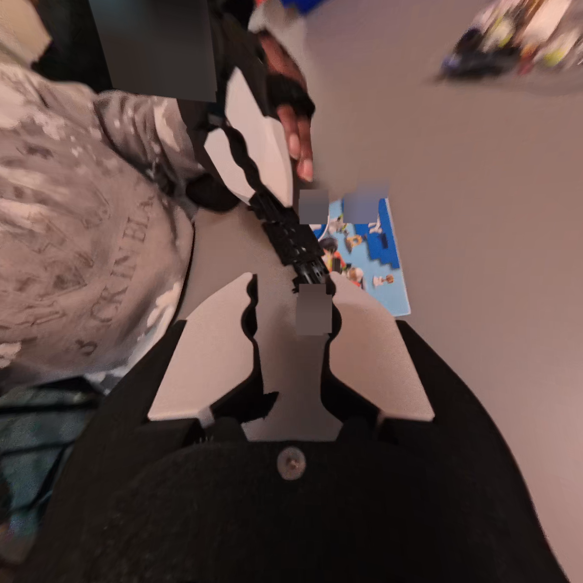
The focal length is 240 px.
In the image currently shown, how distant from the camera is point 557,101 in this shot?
18.6cm

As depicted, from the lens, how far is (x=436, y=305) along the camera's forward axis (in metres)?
0.19

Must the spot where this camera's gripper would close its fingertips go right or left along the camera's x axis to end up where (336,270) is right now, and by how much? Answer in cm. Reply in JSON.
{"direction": "right", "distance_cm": 4.6}

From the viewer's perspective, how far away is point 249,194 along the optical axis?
184 mm

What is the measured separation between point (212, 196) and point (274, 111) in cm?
26.5

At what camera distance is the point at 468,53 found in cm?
21.8

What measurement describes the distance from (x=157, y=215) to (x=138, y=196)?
0.04 meters

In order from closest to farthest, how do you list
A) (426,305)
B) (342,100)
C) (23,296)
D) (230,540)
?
(230,540)
(426,305)
(23,296)
(342,100)

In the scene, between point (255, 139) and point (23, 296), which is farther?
point (23, 296)

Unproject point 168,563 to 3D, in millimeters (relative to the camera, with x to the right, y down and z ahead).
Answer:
(-19, 42, 38)

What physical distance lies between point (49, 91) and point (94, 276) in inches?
10.91

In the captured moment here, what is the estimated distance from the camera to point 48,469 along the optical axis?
1.79m

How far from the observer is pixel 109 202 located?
0.34 metres

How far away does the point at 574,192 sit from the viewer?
16.6cm

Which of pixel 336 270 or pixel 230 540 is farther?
pixel 336 270

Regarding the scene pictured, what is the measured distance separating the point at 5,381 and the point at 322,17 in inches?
26.40

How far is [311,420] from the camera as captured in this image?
0.716ft

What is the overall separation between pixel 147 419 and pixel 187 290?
1.165 feet

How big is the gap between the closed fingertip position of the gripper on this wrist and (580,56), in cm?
28.2

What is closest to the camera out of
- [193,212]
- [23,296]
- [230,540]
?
[230,540]

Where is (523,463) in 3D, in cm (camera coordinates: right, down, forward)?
(13.6, 10.1, 14.3)

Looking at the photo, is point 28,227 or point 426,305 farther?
point 28,227

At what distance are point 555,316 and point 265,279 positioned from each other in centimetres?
24.9

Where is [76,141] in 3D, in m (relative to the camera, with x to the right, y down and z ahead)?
(-0.296, -0.207, 0.337)

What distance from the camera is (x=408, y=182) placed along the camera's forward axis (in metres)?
0.23

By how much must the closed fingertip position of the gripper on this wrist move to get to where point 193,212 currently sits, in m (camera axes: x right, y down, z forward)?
(-0.180, -0.137, 0.304)

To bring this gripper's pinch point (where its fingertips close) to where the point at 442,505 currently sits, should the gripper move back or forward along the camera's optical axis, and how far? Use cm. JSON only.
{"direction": "back", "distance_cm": 10.0}
